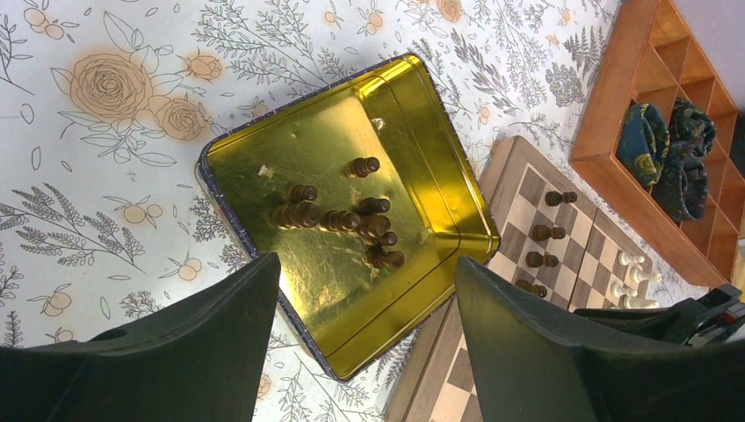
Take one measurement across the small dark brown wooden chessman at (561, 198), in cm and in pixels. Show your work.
Actual size ≈ 2.9 cm
Edge pixels: (545, 198), (577, 198)
Size in the image = 577 − 545 = 32 px
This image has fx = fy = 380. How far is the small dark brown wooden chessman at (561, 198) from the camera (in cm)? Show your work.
Depth = focal length × actual size / size in the image = 380 × 2.9 / 32 = 34.4 cm
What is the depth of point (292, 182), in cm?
27.2
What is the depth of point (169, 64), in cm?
24.0
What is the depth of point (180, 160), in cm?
24.1
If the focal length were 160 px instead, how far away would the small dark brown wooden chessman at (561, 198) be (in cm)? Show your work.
Depth = focal length × actual size / size in the image = 160 × 2.9 / 32 = 14.5 cm
